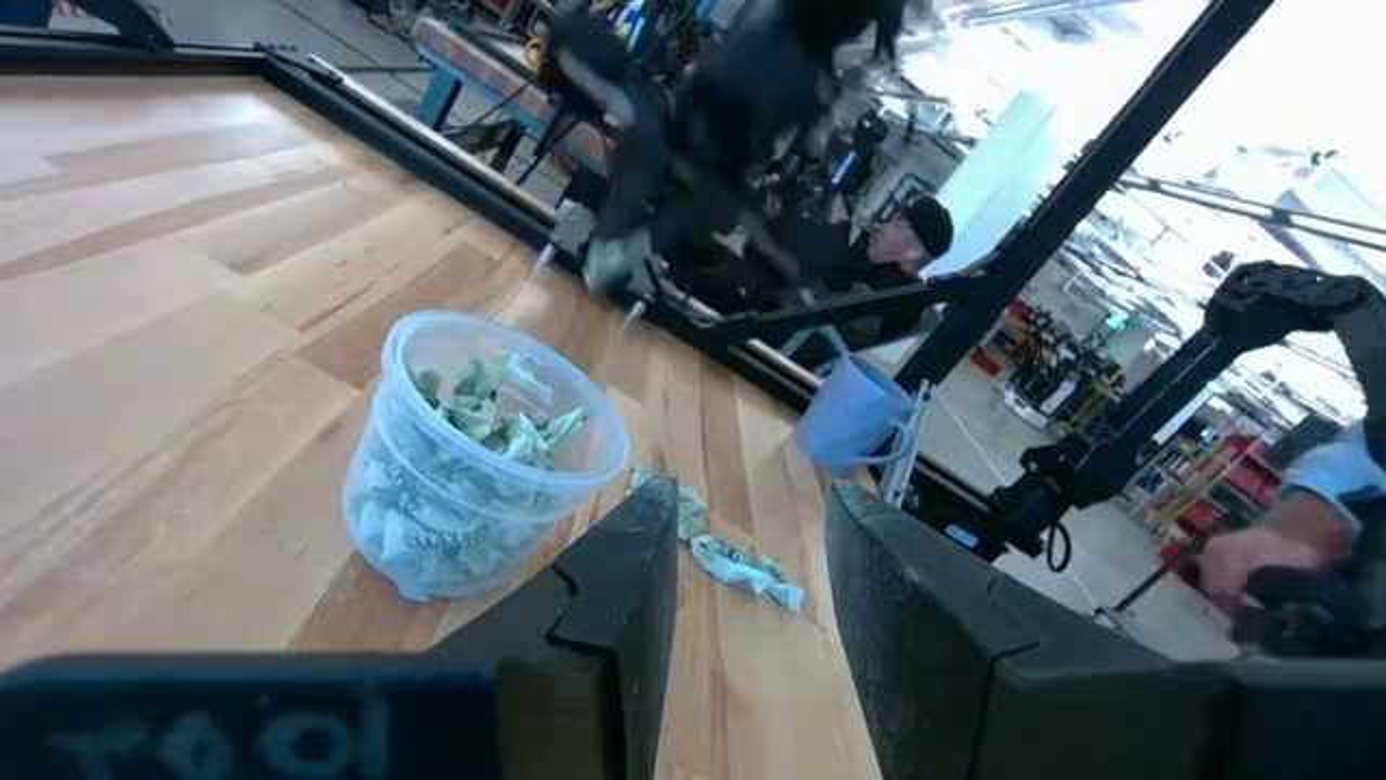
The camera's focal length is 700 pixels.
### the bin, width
roughly 4.5 inches

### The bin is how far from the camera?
roughly 9.8 inches

